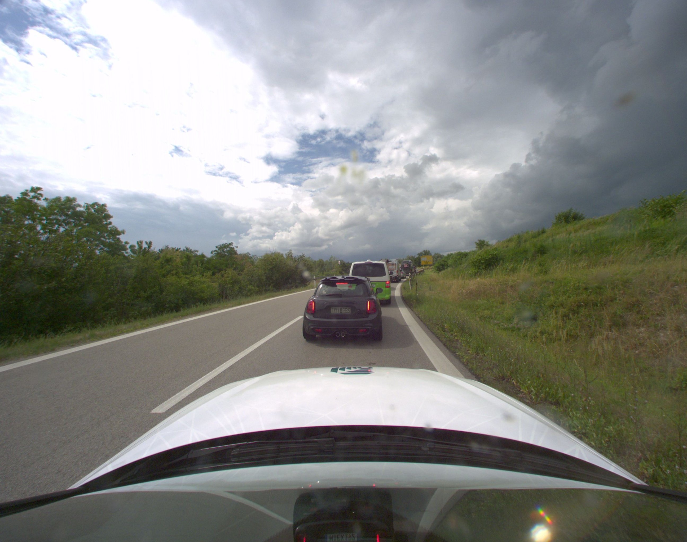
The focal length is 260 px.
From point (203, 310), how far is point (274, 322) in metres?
4.40

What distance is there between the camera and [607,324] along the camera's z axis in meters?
6.01

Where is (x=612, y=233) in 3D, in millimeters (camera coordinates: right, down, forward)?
(16302, -2199, 15830)

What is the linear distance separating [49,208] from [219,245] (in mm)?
62662

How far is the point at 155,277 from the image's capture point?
15.8 meters

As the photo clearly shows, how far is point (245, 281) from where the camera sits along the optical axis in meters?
24.4

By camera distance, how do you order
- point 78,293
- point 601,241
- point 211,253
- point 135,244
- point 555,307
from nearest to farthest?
point 555,307, point 78,293, point 601,241, point 135,244, point 211,253

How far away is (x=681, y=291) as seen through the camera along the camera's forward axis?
5372 mm

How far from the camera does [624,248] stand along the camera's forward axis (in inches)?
511

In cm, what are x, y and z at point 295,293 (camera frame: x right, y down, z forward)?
(-376, 166, 1820)

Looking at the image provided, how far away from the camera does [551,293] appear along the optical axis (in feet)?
27.7

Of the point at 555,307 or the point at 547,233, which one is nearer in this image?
the point at 555,307

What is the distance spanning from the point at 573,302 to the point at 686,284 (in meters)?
2.04

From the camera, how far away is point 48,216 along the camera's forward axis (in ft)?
48.4

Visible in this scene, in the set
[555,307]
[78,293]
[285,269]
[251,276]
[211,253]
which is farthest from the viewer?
[211,253]

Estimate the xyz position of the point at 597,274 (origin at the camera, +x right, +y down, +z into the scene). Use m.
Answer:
(8.22, 0.16, 8.48)

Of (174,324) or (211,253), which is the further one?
(211,253)

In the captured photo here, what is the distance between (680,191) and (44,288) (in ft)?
105

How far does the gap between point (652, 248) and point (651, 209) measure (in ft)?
29.8

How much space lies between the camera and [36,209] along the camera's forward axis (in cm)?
1460

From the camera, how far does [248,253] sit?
78.1 m

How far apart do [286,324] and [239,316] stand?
2.48m

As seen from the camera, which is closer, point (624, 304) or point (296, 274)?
point (624, 304)
